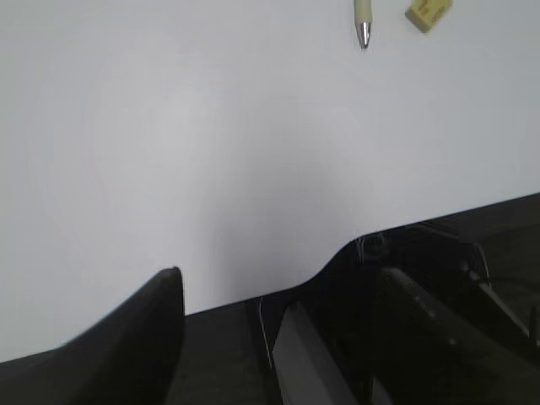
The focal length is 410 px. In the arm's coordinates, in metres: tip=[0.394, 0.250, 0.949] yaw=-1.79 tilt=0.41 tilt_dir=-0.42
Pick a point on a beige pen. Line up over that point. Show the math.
Beige pen: at (363, 21)
Where the gripper would land: (253, 240)
Offset right in the picture ≈ 0.075 m
Offset up in the picture ≈ 0.155 m
Picture right, in the arm's axes = (cos(yaw), sin(yaw)) = (cos(-1.79), sin(-1.79)) = (-0.217, -0.976)
Picture up, in the arm's axes = (-sin(yaw), cos(yaw)) = (0.976, -0.217)
Move = offset right · picture right + offset up · picture up = 0.075 · (-0.217, -0.976) + 0.155 · (0.976, -0.217) = (0.135, -0.107) m
Goal = tip + move = (0.394, 0.250) + (0.135, -0.107) = (0.529, 0.143) m
Distance to move = √(0.135² + (-0.107)²) = 0.172 m
Already lined up (within 0.02 m)? 0.172 ≥ 0.02, so no
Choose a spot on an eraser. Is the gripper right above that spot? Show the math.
Eraser: at (424, 13)
Where the gripper would land: (253, 240)
Offset right in the picture ≈ 0.119 m
Offset up in the picture ≈ 0.162 m
Picture right, in the arm's axes = (cos(yaw), sin(yaw)) = (cos(-1.79), sin(-1.79)) = (-0.217, -0.976)
Picture up, in the arm's axes = (-sin(yaw), cos(yaw)) = (0.976, -0.217)
Move = offset right · picture right + offset up · picture up = 0.119 · (-0.217, -0.976) + 0.162 · (0.976, -0.217) = (0.132, -0.151) m
Goal = tip + move = (0.394, 0.250) + (0.132, -0.151) = (0.526, 0.099) m
Distance to move = √(0.132² + (-0.151)²) = 0.201 m
Lined up (within 0.02 m)? 0.201 ≥ 0.02, so no
